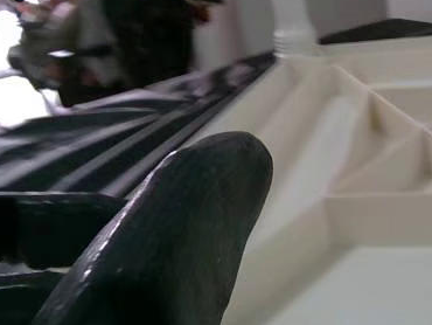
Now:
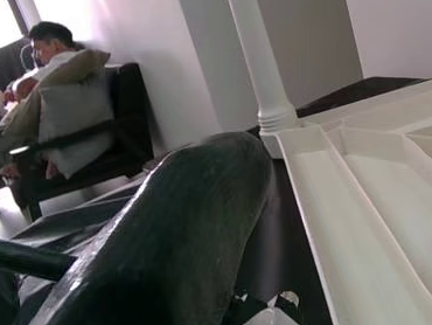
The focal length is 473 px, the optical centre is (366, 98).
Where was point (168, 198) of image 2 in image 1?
on the gripper
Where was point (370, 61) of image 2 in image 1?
out of view
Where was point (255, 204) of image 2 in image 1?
on the gripper
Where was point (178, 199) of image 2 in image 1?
on the gripper
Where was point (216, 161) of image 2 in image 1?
on the gripper
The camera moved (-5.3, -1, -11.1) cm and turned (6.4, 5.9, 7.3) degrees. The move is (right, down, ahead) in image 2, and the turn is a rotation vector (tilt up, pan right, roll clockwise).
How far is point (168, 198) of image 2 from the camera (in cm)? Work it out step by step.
Same point in image 1: it moves with the camera, so can't triangulate
Estimated depth ≈ 6.9 cm
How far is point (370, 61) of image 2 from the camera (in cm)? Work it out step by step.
Same point in image 1: out of view, so can't triangulate
Estimated depth ≈ 96.1 cm
